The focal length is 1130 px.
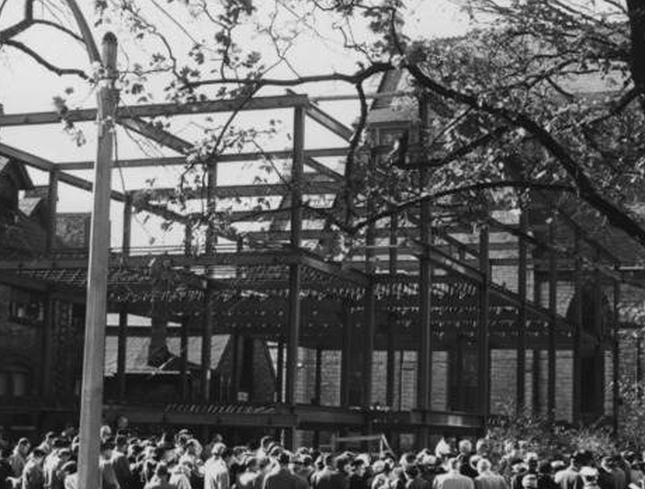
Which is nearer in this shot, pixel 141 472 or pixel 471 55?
pixel 471 55

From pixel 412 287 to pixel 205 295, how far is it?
6.58m

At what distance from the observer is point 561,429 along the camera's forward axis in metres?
36.9

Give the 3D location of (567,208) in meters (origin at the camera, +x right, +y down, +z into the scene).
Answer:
(5.65, -0.82, 26.38)

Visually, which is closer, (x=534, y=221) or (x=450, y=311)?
(x=450, y=311)

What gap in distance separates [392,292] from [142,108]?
23.2 m

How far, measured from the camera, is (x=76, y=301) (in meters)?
36.5

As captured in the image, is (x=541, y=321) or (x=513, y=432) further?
(x=541, y=321)

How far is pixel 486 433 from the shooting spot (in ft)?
101

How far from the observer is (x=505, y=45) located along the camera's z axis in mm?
12907

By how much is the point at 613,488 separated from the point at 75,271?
17.4 metres

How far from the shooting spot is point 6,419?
36.8m

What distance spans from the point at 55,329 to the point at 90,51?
31.7 metres

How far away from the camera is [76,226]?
49.9 meters

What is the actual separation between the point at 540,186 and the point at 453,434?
30.7 m

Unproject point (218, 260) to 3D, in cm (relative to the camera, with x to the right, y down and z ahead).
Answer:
(-238, 37, 2588)

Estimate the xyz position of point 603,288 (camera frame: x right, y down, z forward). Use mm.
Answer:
(12405, 1967, 50160)

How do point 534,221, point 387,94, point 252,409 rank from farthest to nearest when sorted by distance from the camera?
1. point 534,221
2. point 252,409
3. point 387,94

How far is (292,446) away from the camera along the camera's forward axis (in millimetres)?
26132

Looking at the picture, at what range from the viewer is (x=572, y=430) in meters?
33.3

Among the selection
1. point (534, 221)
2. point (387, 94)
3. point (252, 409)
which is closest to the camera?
point (387, 94)

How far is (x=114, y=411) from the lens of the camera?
2844 cm

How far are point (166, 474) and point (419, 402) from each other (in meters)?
12.3
